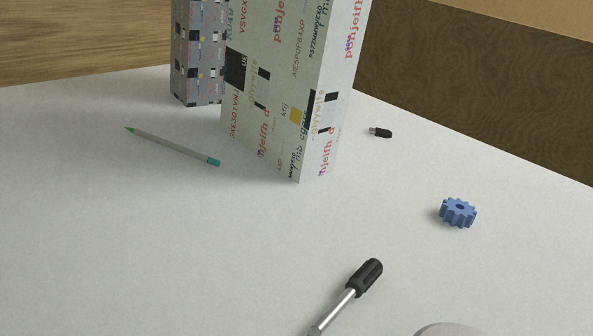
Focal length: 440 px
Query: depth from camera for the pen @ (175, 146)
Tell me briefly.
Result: 0.513 m from the camera.
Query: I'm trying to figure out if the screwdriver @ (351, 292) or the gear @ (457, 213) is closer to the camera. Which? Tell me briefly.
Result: The screwdriver, it seems.
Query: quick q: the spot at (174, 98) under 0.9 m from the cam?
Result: yes
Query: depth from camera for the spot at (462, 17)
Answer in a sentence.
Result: It's 0.993 m away.
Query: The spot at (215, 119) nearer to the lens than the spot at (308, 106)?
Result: no
